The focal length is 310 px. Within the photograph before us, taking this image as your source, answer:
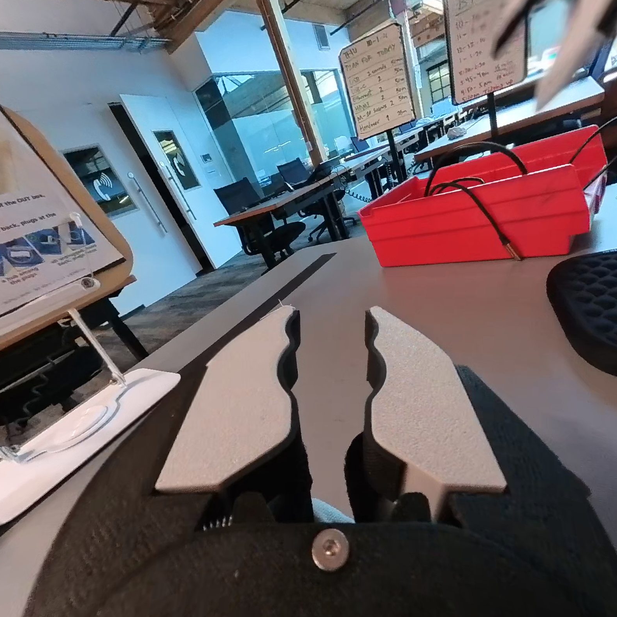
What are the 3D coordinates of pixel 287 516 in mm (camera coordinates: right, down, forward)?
(-13, 135, 192)

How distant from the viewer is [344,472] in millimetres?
209

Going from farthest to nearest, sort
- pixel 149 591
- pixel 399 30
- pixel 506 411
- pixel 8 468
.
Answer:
1. pixel 399 30
2. pixel 8 468
3. pixel 506 411
4. pixel 149 591

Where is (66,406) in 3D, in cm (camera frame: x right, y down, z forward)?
(-128.8, 54.7, 176.5)

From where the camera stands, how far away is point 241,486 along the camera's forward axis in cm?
6.2

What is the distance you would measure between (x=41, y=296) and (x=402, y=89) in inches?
56.20

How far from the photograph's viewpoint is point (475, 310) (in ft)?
1.068

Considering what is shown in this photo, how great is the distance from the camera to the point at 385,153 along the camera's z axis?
3789mm

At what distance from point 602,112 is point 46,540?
2.236 m

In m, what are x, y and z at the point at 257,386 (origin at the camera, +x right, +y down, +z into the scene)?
(-0.014, 0.022, 0.086)

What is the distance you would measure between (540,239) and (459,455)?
0.401 meters

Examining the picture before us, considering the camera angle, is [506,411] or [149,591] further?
[506,411]

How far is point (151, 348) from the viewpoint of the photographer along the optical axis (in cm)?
299.0

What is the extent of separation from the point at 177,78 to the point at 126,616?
6496 millimetres

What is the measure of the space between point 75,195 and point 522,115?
5.722ft

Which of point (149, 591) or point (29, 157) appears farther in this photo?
point (29, 157)

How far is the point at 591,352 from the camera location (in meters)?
0.209

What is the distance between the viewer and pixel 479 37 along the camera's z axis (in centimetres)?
111.1

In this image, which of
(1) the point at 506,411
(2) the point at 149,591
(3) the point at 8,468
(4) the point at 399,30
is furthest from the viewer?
(4) the point at 399,30

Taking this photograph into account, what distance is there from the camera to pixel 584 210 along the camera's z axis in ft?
1.043

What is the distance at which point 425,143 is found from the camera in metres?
5.013

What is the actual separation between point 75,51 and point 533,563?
19.191 ft
